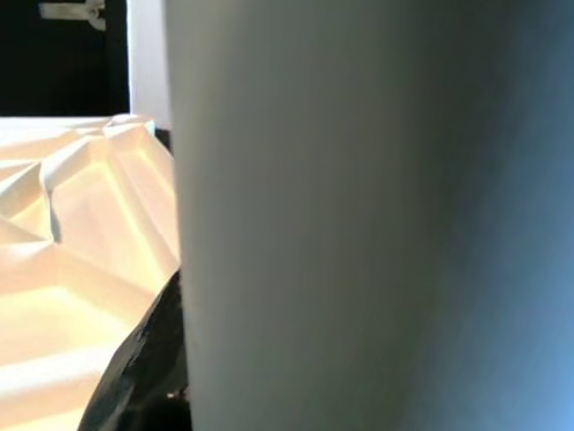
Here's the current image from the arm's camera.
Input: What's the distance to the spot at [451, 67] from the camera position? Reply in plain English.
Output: Roughly 4.5 cm.
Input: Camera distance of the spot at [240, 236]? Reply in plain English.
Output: Roughly 5.8 cm from the viewpoint.
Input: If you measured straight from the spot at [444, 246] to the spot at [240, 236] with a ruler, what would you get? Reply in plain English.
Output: Just about 2.4 cm.
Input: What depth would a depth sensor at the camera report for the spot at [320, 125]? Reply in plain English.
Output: Close to 4.9 cm.
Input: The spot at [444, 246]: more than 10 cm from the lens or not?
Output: no
